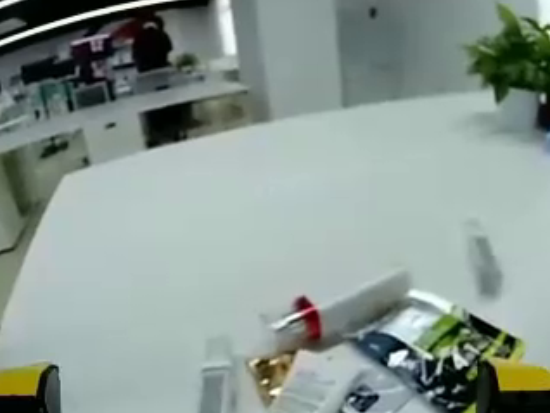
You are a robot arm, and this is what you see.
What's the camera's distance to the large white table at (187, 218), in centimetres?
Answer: 62.5 cm or so.
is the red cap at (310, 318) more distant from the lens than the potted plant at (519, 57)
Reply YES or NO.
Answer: NO
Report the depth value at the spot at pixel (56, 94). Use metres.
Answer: Estimated at 4.358 m.
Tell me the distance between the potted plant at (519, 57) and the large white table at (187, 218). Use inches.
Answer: That's roughly 39.6 in.
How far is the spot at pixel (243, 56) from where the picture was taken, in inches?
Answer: Maybe 115.4 in.
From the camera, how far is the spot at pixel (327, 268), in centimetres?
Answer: The camera is 44.9 cm from the spot at pixel (327, 268).
